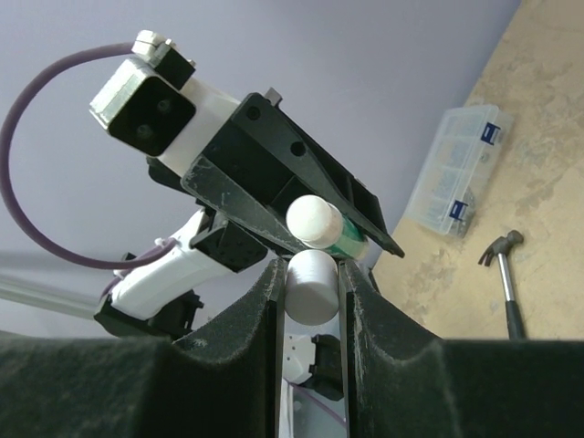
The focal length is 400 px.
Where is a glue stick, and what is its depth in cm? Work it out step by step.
Location: (319, 225)
Endpoints: (314, 247), (340, 213)
Size in the image = √((340 - 314)² + (247 - 213)²) = 43 px
Real size ≈ 1.7 cm
Depth = focal length × real size / size in the image = 400 × 1.7 / 43 = 15.8 cm
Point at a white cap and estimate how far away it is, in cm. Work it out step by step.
Location: (311, 277)
Endpoints: (311, 249), (311, 325)
Size in the image = 325 - 249 = 76 px
Real size ≈ 2.8 cm
Depth = focal length × real size / size in the image = 400 × 2.8 / 76 = 14.7 cm
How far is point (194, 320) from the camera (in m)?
0.59
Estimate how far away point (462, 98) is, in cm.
76.3
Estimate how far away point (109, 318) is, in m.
0.47
